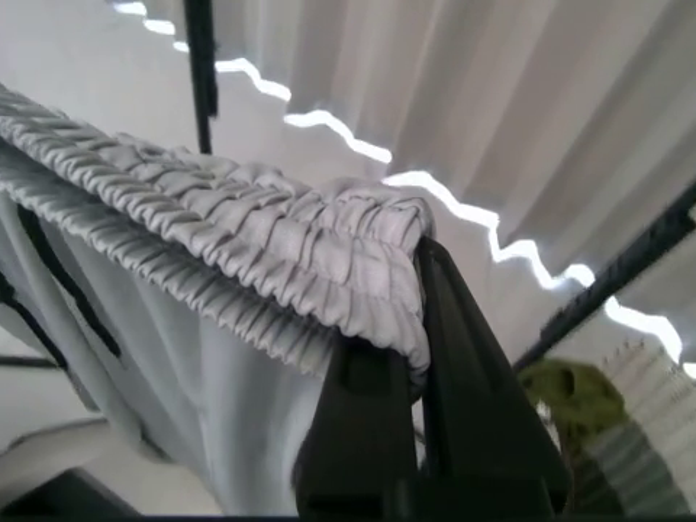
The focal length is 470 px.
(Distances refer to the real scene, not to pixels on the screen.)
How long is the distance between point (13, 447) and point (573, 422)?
2.641 ft

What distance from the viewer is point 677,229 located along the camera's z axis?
1.610ft

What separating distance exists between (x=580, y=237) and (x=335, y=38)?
0.91 metres

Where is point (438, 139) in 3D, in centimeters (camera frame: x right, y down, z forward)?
(27.3, -36.5, 141.3)

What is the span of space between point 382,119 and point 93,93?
93.4 centimetres

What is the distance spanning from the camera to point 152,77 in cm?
162.1

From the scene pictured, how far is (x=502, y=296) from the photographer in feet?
4.37

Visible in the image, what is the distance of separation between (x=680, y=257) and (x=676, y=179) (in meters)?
0.22

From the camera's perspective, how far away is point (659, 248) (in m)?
0.52

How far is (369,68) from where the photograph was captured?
140.1 centimetres

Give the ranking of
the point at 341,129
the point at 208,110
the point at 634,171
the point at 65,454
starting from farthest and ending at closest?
the point at 341,129
the point at 634,171
the point at 208,110
the point at 65,454

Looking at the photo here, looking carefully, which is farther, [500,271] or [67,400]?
[500,271]

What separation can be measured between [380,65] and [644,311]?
3.421ft

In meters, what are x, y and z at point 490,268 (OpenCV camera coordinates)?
(0.424, 0.024, 1.384)

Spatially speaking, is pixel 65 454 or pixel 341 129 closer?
pixel 65 454

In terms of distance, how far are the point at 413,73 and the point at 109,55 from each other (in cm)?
108.1

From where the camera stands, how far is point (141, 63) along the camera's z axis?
164.8 cm

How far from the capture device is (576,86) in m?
1.07

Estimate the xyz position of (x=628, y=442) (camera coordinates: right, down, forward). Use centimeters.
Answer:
(51.8, 33.6, 84.3)

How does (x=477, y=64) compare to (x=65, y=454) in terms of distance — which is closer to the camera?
(x=65, y=454)

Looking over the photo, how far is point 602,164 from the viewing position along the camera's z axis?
1.14m

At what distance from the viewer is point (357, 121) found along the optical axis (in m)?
1.55

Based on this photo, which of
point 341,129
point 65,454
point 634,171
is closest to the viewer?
point 65,454
